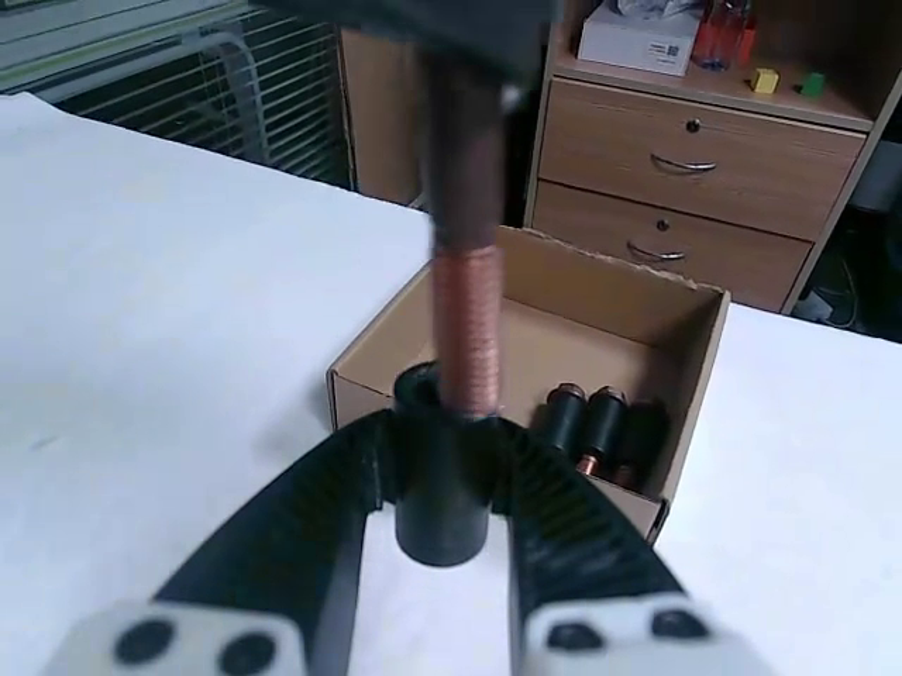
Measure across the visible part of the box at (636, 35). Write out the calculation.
Actual span ≈ 18.4 cm
Endpoints: (584, 26), (692, 45)
Span in the image = √((692 − 584)² + (45 − 26)²) = 110 px
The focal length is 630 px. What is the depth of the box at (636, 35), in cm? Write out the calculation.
Depth = focal length × actual span / span in the image = 630 × 18.4 / 110 = 105.4 cm
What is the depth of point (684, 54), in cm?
106.1
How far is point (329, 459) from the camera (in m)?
0.113
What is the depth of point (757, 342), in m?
0.392
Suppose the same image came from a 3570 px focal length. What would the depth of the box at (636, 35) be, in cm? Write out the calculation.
Depth = focal length × actual span / span in the image = 3570 × 18.4 / 110 = 597.2 cm
